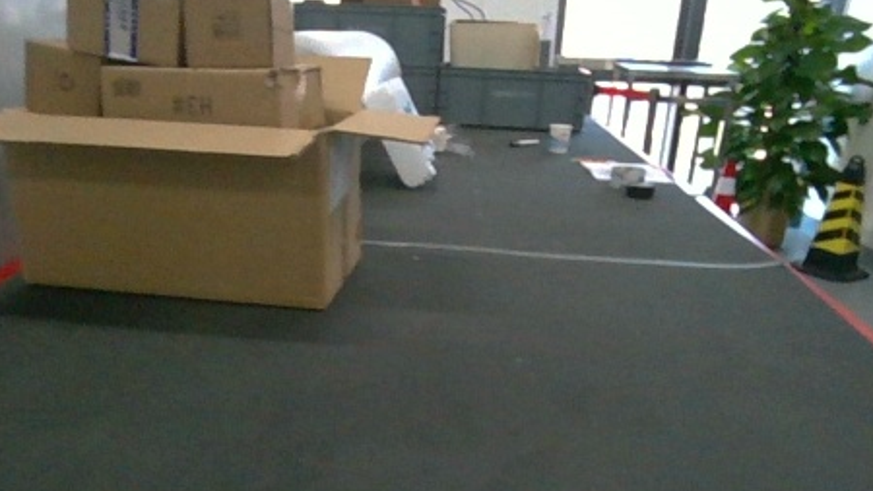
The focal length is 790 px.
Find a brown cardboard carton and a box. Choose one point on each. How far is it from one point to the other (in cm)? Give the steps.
Brown cardboard carton: pixel (63, 78), depth: about 107.9 cm
Box: pixel (235, 26), depth: about 109.2 cm
Offset across the image: about 24.9 cm
Depth offset = 109.2 - 107.9 = 1.3 cm
Straight-line distance = sqrt(offset across the image^2 + depth offset^2) = sqrt(24.9^2 + 1.3^2) = 24.9 cm
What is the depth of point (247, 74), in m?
1.023
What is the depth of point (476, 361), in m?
0.968
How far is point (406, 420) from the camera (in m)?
0.826
